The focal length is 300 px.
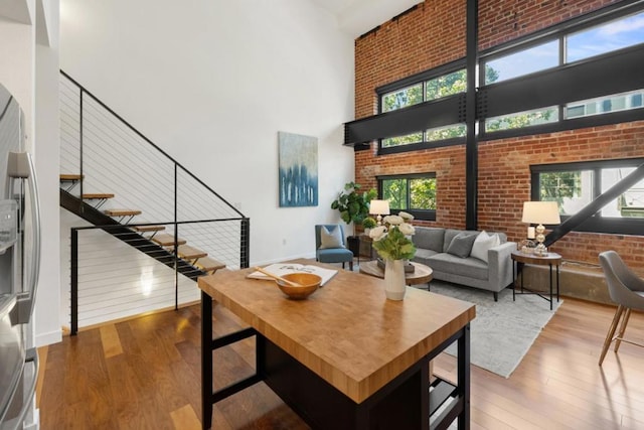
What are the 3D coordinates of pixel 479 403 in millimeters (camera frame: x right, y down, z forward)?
(1000, 1194, 1875)

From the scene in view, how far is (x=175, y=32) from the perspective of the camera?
14.4 feet

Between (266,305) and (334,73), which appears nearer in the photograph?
(266,305)

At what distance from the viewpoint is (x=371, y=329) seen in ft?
3.42

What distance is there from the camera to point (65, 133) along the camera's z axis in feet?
11.8

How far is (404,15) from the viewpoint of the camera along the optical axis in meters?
5.82

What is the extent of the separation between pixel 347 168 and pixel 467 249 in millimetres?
3414

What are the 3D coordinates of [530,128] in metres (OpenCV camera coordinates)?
(2.97, -1.23, 4.20)

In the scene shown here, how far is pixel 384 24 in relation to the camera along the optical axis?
6.19m

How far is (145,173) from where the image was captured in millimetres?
4164

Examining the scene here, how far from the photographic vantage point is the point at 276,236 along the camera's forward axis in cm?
557

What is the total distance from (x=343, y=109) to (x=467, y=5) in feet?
9.37

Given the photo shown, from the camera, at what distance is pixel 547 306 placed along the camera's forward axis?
338 centimetres

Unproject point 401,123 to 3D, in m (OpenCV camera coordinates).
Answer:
(1.41, -1.62, 5.21)

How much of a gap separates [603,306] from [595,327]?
0.76m

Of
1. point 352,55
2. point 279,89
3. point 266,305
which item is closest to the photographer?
point 266,305

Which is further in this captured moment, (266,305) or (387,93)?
(387,93)

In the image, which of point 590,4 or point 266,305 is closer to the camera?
point 266,305

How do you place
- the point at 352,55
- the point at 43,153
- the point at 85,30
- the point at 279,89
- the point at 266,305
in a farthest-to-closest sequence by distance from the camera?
the point at 352,55, the point at 279,89, the point at 85,30, the point at 43,153, the point at 266,305

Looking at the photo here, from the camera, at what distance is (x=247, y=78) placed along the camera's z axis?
5141 mm

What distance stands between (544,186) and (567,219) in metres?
0.52

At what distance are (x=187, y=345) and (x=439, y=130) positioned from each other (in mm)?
5089

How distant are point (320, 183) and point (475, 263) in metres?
3.43
